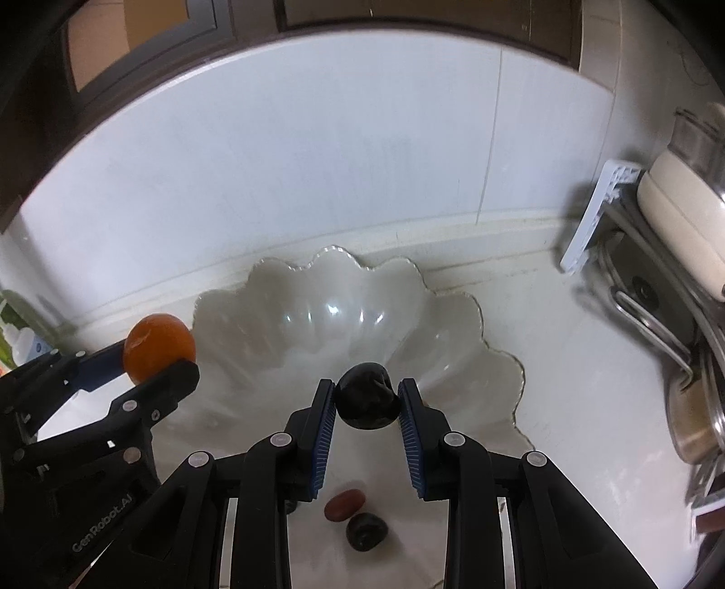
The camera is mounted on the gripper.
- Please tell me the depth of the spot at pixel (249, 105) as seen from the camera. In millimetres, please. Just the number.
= 149
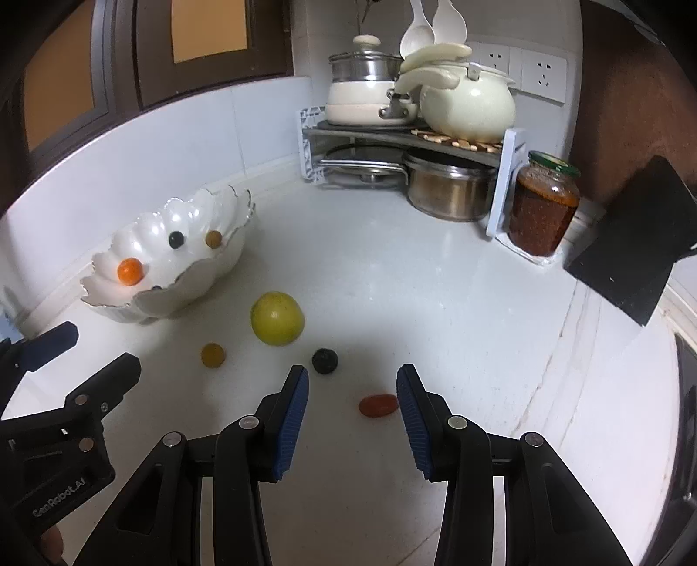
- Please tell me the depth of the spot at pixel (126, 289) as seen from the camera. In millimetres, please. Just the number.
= 297
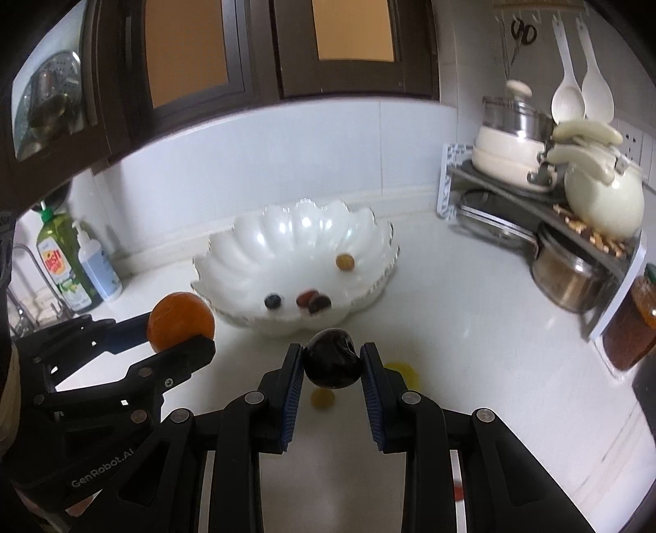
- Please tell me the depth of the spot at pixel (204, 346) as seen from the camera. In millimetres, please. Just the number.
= 123
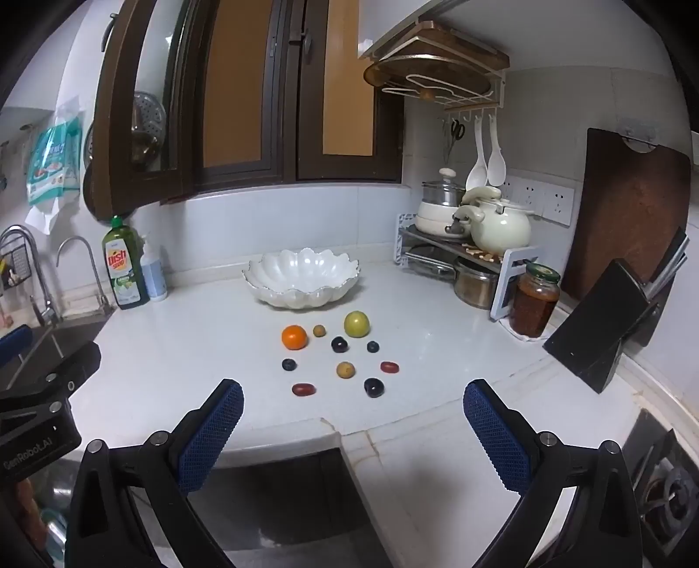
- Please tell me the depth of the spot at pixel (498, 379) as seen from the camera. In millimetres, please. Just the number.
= 391
